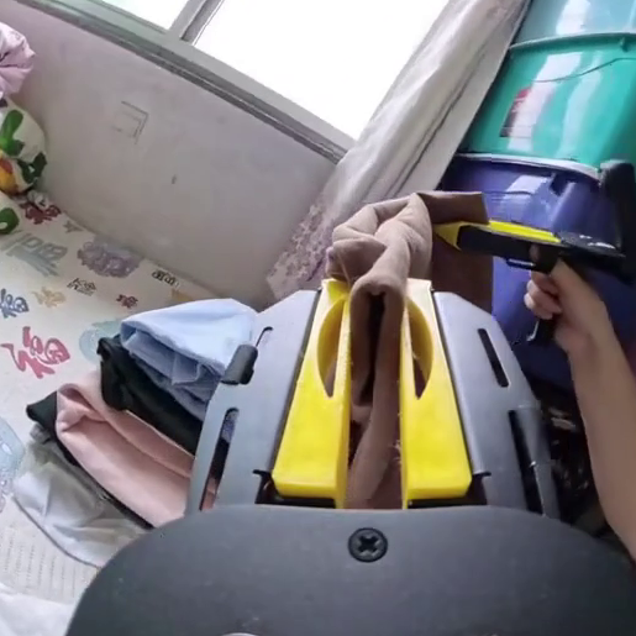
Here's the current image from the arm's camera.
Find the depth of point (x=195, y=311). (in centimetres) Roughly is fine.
51 cm.
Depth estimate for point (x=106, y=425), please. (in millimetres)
Somewhere near 387 mm.
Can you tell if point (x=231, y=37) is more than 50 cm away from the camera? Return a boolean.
True
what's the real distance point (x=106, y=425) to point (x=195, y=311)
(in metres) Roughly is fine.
About 0.20 m.
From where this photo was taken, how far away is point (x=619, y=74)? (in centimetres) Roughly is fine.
I'd say 34 cm.
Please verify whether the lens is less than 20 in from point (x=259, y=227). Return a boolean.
False
